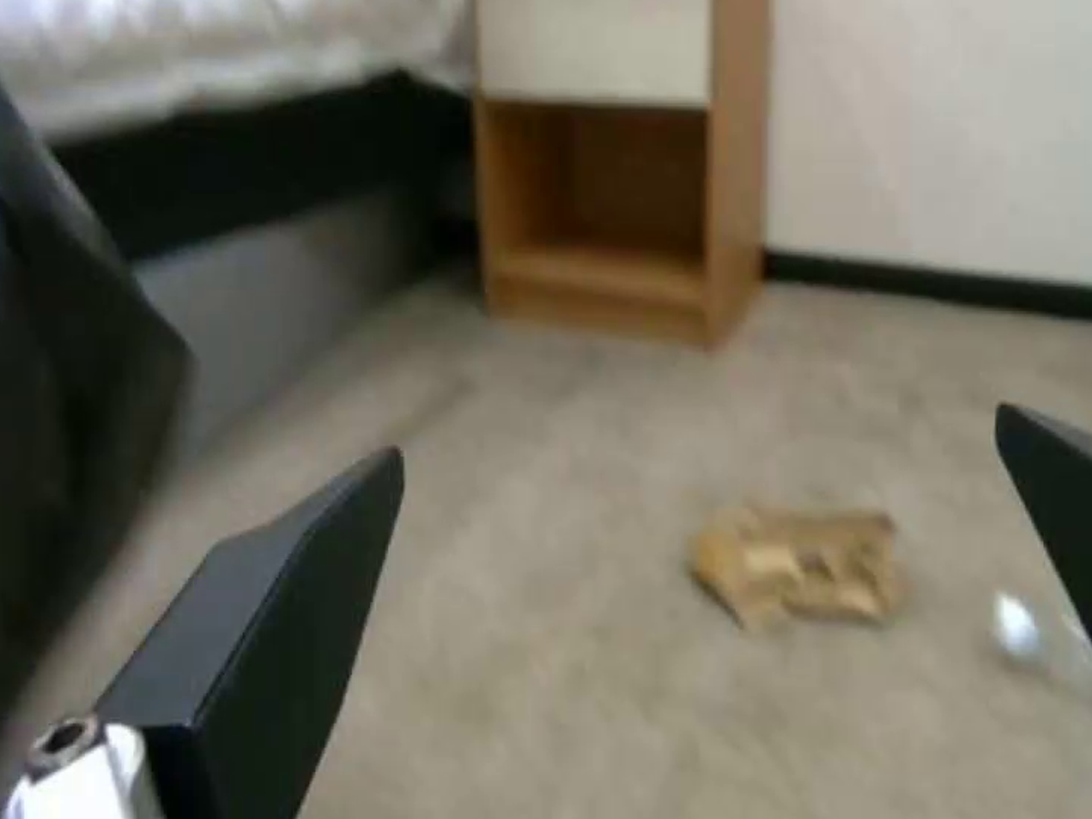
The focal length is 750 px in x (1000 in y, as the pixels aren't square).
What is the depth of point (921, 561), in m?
0.707
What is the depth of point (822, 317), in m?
1.235
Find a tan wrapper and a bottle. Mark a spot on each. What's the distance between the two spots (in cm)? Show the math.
Tan wrapper: at (797, 564), depth ≈ 64.7 cm
Bottle: at (1036, 637), depth ≈ 57.7 cm
Difference in the image plane ≈ 17.5 cm
Depth difference = 64.7 - 57.7 = 7.0 cm
Distance = √(difference in the image plane² + depth difference²) = √(17.5² + 7.0²) = 18.8 cm
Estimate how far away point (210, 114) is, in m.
0.803
